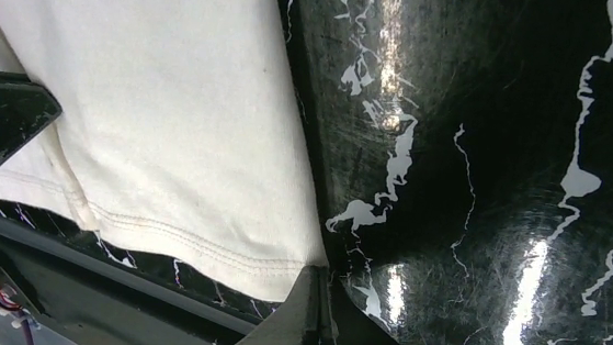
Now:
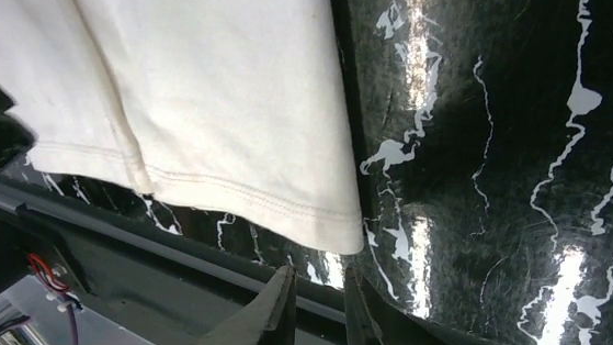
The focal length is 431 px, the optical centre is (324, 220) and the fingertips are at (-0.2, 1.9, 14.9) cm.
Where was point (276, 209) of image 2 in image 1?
[230, 263]
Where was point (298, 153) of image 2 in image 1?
[254, 207]
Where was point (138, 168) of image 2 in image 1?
[82, 205]
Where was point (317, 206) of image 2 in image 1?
[278, 261]
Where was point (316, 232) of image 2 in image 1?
[277, 288]
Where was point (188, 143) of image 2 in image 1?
[131, 184]
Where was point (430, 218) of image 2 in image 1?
[404, 281]
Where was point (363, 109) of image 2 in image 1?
[327, 166]
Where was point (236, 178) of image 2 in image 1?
[184, 226]
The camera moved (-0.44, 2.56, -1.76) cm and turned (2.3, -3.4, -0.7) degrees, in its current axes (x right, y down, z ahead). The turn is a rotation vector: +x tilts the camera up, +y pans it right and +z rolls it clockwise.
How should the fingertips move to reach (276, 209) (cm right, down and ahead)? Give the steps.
Same point in image 1: (230, 263)
Lens distortion: small
Without the rotation = (230, 263) rotated by (-2.3, 3.4, 0.7) degrees = (255, 279)
Parallax in y = 279 - 209 = 70 px
Pixels from centre = 279 - 220 = 59 px
Depth = (focal length × move down - pixels from centre × move ahead) / parallax = (431 × 2.56 - 59 × (-1.76)) / 70 = (1103.36 - (-103.84)) / 70 = 1207.2 / 70 = 17.2 cm
Right of the camera = (x - centre x) × depth / focal length = (276 - 324) × 17.2 / 431 = -1.9 cm
Down from the camera = (y - centre y) × depth / focal length = (209 - 220) × 17.2 / 431 = -0.4 cm
From the fingertips = (right, down, depth) - fingertips = (-1.9, -0.4, 17.2) - (-0.2, 1.9, 14.9) = (-1.7, -2.3, 2.3) cm
Would closing now pinch that exact spot? no
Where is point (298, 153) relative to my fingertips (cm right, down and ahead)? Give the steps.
Same point in image 1: (254, 207)
Lens distortion: small
Without the rotation = (254, 207) rotated by (-2.3, 3.4, 0.7) degrees = (280, 224)
Parallax in y = 224 - 153 = 71 px
Pixels from centre = 224 - 220 = 4 px
Depth = (focal length × move down - pixels from centre × move ahead) / parallax = (431 × 2.56 - 4 × (-1.76)) / 71 = (1103.36 - (-7.04)) / 71 = 1110.4 / 71 = 15.6 cm
Right of the camera = (x - centre x) × depth / focal length = (298 - 324) × 15.6 / 431 = -0.9 cm
Down from the camera = (y - centre y) × depth / focal length = (153 - 220) × 15.6 / 431 = -2.4 cm
From the fingertips = (right, down, depth) - fingertips = (-0.9, -2.4, 15.6) - (-0.2, 1.9, 14.9) = (-0.7, -4.3, 0.7) cm
Would closing now pinch that exact spot? no
